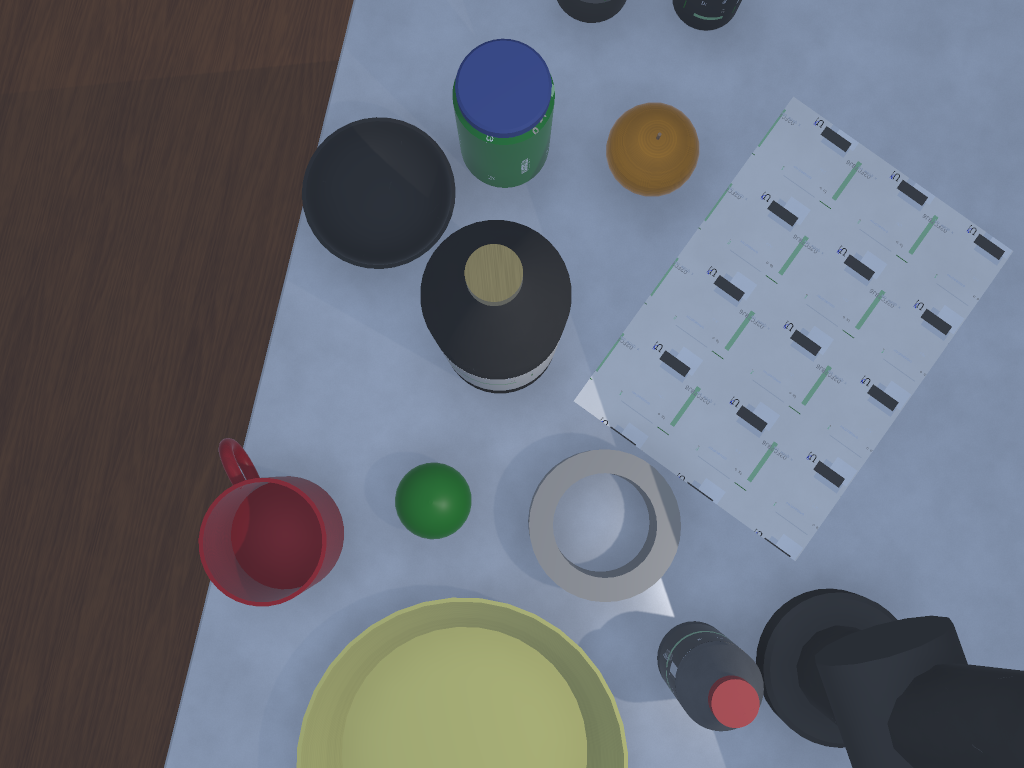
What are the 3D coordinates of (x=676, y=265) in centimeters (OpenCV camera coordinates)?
(12.8, -9.3, 91.0)

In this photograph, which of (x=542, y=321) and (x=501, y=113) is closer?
(x=542, y=321)

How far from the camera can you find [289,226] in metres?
1.782

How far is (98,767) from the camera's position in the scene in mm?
1729

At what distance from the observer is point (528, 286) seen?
62.6 cm

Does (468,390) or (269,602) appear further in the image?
(468,390)

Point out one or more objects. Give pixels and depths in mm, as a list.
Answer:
- bottle [710,676]: 752 mm
- ball [433,500]: 841 mm

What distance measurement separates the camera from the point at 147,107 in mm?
1795

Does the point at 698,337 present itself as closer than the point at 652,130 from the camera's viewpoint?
No

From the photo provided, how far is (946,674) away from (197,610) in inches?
51.81

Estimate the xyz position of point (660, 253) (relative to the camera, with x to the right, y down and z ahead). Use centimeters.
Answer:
(11.6, -10.2, 91.1)

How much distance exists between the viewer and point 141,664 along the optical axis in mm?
1739

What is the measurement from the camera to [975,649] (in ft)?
2.923

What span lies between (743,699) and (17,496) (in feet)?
4.464

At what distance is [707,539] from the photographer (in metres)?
0.896

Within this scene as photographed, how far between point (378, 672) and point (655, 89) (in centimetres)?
50.1

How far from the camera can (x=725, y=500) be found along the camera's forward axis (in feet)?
2.947

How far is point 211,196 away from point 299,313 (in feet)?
3.132
